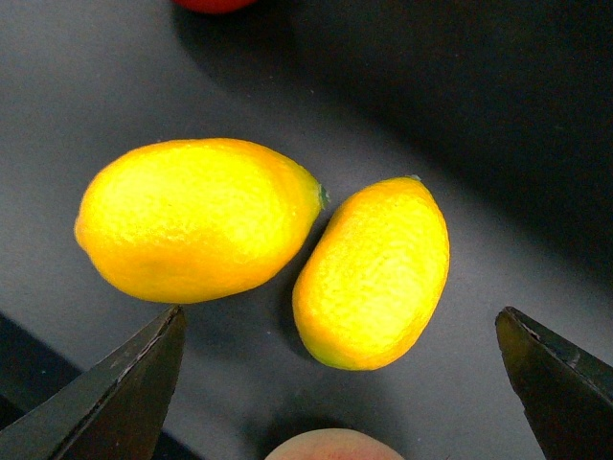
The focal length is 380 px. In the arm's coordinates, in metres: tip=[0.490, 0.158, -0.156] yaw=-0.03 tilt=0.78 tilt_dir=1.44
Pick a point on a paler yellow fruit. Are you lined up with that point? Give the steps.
Paler yellow fruit: pixel (371, 282)
Going straight down, the gripper lands at: (320, 322)
Gap right in the image ≈ 0.016 m
Gap up in the image ≈ 0.013 m
Image right, in the arm's axes = (cos(yaw), sin(yaw)) = (cos(-0.03), sin(-0.03)) = (1.000, -0.030)
Image up, in the arm's axes = (-sin(yaw), cos(yaw)) = (0.030, 1.000)
Move = gap right · image right + gap up · image up = 0.016 · (1.000, -0.030) + 0.013 · (0.030, 1.000) = (0.016, 0.013) m
New position = tip + move = (0.490, 0.158) + (0.016, 0.013) = (0.506, 0.171) m
Distance to move = √(0.016² + 0.013²) = 0.021 m
Lined up (within 0.02 m)? 0.021 ≥ 0.02, so no
